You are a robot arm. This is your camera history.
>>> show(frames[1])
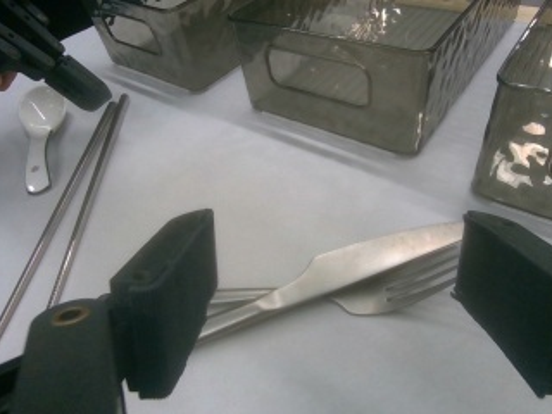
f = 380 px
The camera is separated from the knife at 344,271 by 198 millimetres.
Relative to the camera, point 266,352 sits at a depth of 180 millimetres.
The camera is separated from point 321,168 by 261 millimetres.
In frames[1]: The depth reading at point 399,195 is 232 millimetres.
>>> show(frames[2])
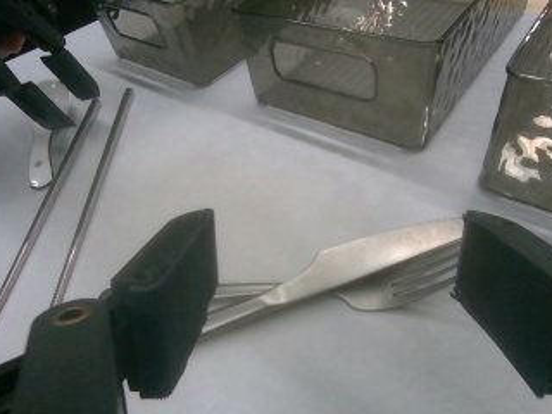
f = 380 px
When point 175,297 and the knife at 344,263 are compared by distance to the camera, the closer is point 175,297.
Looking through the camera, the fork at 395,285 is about 185 millimetres away.
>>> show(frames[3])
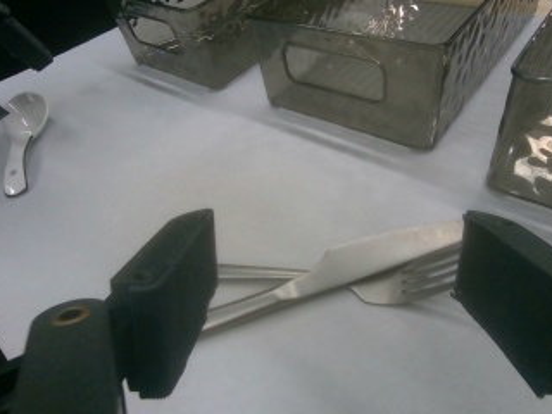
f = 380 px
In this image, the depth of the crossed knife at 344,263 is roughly 203 millimetres.
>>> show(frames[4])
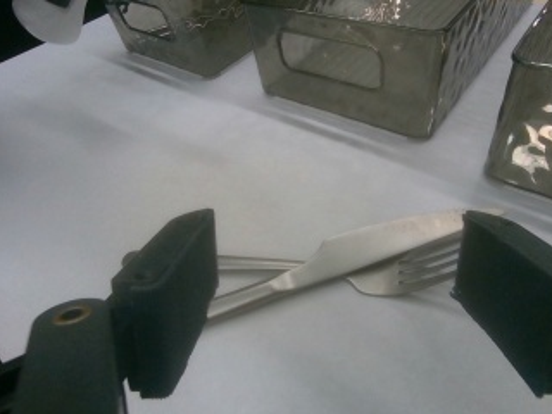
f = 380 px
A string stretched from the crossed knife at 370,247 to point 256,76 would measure 216 millimetres.
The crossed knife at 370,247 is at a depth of 199 millimetres.
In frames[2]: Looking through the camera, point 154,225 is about 247 millimetres away.
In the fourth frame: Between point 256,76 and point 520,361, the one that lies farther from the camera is point 256,76.
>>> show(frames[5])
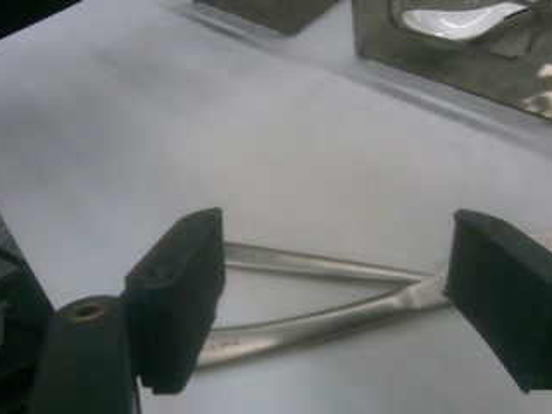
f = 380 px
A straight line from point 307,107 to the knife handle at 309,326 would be 148 millimetres long.
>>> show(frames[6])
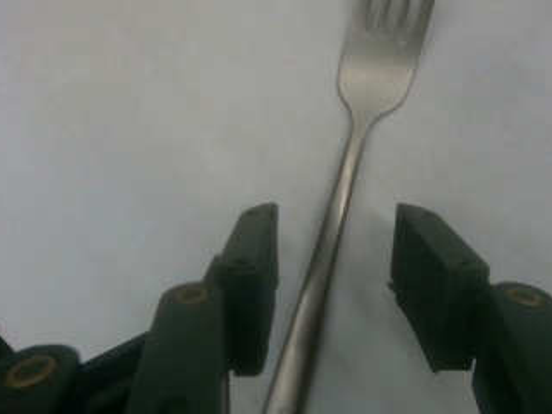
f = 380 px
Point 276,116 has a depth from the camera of 126 millimetres.
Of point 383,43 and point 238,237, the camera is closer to point 238,237.
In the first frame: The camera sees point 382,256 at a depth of 200 millimetres.
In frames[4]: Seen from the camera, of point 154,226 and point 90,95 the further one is point 90,95.
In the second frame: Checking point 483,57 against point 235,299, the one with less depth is point 235,299.
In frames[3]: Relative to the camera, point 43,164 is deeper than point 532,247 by 257 millimetres.
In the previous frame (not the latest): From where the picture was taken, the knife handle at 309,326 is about 165 millimetres away.
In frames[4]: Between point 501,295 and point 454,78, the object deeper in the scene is point 454,78.
